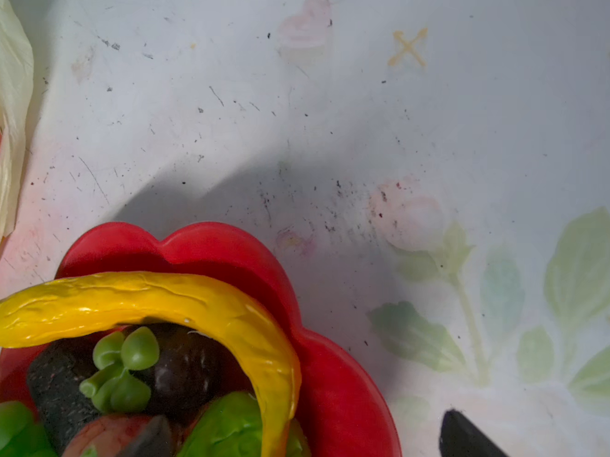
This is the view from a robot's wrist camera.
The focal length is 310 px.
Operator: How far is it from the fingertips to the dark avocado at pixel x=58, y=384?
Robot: 16.2 cm in a straight line.
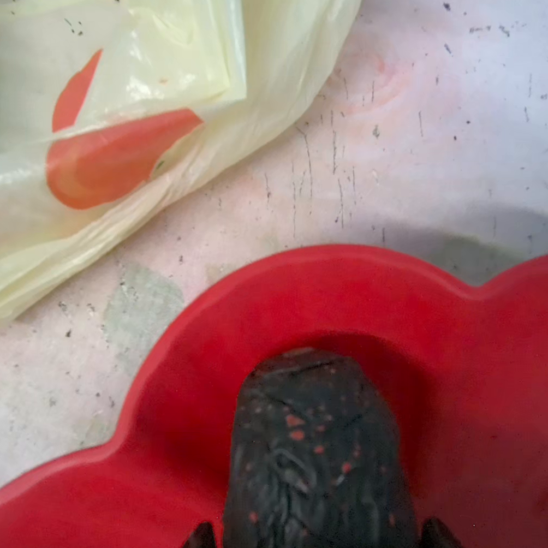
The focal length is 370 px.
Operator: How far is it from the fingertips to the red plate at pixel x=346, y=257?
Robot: 6.6 cm in a straight line.
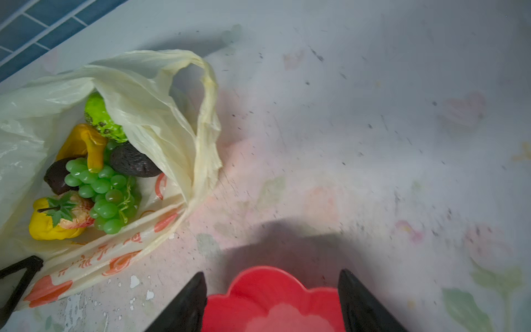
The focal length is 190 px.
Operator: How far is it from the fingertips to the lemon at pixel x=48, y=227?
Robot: 36.7 cm in a straight line.
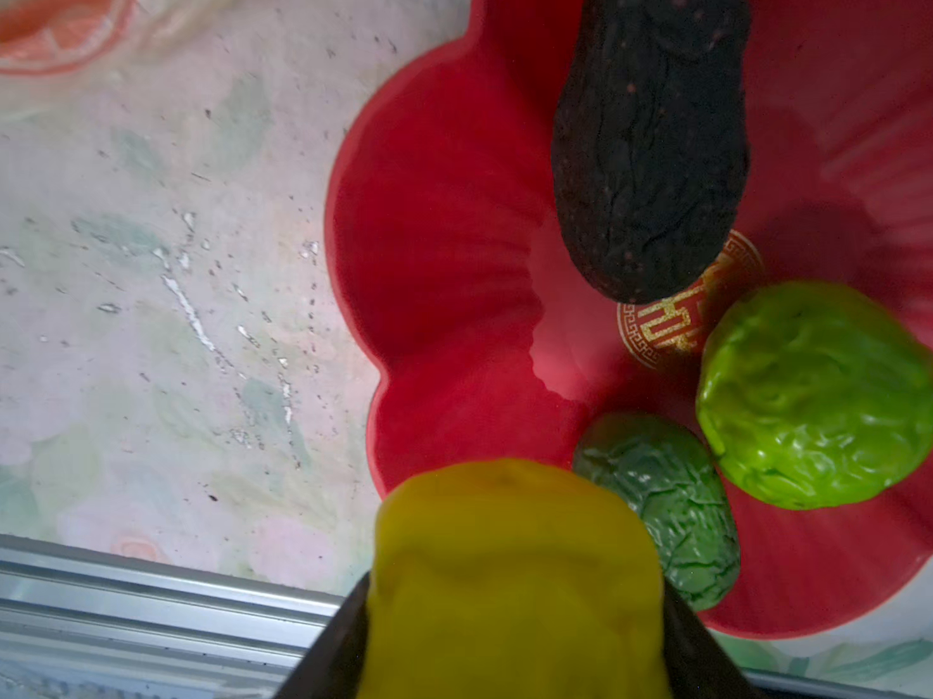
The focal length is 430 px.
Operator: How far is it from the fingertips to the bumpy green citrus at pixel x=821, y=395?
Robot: 10.4 cm in a straight line.
